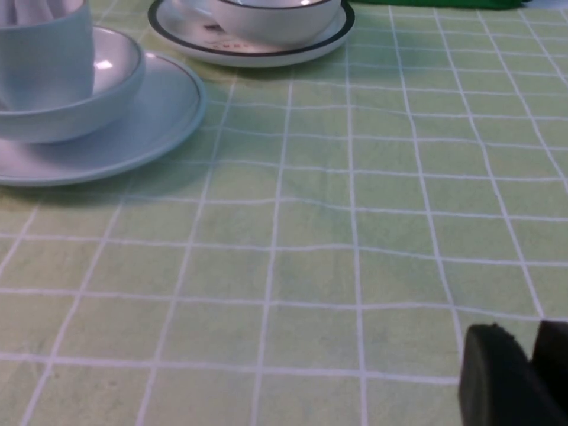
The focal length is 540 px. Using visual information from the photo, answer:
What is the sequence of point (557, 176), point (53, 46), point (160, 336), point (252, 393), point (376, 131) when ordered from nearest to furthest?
point (252, 393), point (160, 336), point (53, 46), point (557, 176), point (376, 131)

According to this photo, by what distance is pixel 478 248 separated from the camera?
31.2cm

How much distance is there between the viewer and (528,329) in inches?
10.58

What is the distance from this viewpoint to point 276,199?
34.6 cm

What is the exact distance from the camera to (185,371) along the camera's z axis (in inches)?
9.98

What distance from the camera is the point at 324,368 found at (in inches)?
9.99

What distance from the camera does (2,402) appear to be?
0.800 feet

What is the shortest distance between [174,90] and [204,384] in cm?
24.7

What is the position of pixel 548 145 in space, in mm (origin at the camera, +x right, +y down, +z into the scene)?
(199, -51, 392)

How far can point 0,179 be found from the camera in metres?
0.33

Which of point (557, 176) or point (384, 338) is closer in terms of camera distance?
point (384, 338)

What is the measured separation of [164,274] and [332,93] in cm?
22.3

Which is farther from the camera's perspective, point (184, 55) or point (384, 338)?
point (184, 55)

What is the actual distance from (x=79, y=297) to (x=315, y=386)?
132 mm

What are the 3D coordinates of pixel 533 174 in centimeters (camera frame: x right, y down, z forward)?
(17.4, -2.7, 36.6)

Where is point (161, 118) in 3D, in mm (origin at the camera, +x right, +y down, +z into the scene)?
(-88, -68, 396)

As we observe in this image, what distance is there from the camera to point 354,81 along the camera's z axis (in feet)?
1.51

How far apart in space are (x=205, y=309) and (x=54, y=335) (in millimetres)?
72

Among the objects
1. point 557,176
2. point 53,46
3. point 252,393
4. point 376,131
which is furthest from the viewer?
point 376,131

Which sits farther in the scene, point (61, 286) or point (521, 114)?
point (521, 114)

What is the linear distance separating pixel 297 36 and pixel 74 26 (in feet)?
0.58

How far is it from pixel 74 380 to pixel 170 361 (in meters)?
0.04

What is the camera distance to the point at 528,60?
49.6 centimetres
